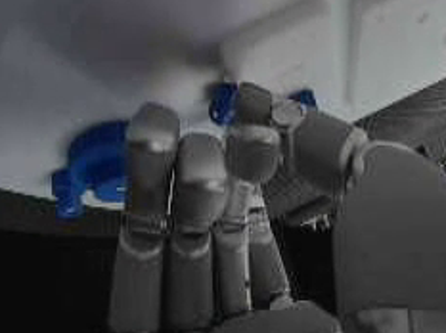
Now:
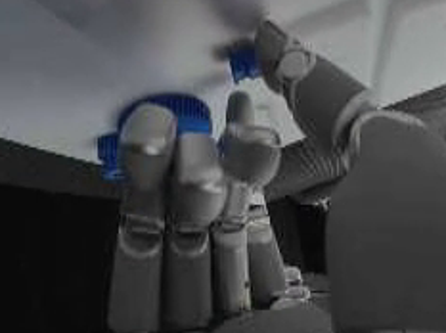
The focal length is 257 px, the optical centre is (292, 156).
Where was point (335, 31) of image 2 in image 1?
[292, 34]
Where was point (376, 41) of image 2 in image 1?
[341, 43]
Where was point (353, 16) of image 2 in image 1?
[310, 14]
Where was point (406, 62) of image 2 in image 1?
[379, 65]
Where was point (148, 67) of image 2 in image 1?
[91, 92]
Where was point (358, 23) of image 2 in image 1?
[318, 23]
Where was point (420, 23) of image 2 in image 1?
[389, 19]
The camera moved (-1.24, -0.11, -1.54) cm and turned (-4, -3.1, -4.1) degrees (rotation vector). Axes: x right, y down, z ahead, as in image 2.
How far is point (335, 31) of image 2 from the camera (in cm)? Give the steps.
In image 1: (292, 34)
Lens distortion: too large to triangulate
Depth by eye ≈ 12.2 cm
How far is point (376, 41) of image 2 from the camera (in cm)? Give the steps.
In image 1: (341, 43)
Lens distortion: too large to triangulate
Depth by eye ≈ 14.4 cm
